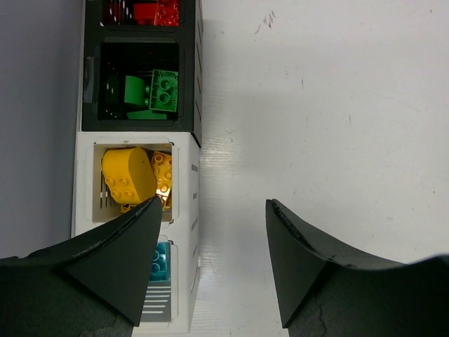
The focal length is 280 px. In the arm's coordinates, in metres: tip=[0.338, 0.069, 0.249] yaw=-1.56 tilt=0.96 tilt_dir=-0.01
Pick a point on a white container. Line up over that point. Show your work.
White container: at (183, 210)
Spot straight below the gripper: (217, 196)
Error right in the image ≈ -0.030 m
Error up in the image ≈ -0.012 m
Image right, in the arm's axes = (cos(yaw), sin(yaw)) = (cos(-1.56), sin(-1.56)) = (0.011, -1.000)
Image up, in the arm's axes = (-sin(yaw), cos(yaw)) = (1.000, 0.011)
Move = error right × image right + error up × image up = -0.030 × (0.011, -1.000) + (-0.012) × (1.000, 0.011) = (-0.012, 0.030) m
Target = tip + move = (0.338, 0.069) + (-0.012, 0.030) = (0.326, 0.099) m
Distance to move = √((-0.012)² + 0.030²) = 0.032 m
Lined up before moving (within 0.02 m)? 0.032 ≥ 0.02, so no
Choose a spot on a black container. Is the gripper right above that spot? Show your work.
Black container: at (188, 69)
Spot straight below the gripper: (217, 196)
Error right in the image ≈ -0.028 m
Error up in the image ≈ 0.122 m
Image right, in the arm's axes = (cos(yaw), sin(yaw)) = (cos(-1.56), sin(-1.56)) = (0.011, -1.000)
Image up, in the arm's axes = (-sin(yaw), cos(yaw)) = (1.000, 0.011)
Move = error right × image right + error up × image up = -0.028 × (0.011, -1.000) + 0.122 × (1.000, 0.011) = (0.122, 0.029) m
Target = tip + move = (0.338, 0.069) + (0.122, 0.029) = (0.460, 0.098) m
Distance to move = √(0.122² + 0.029²) = 0.125 m
Lined up (within 0.02 m)? 0.125 ≥ 0.02, so no
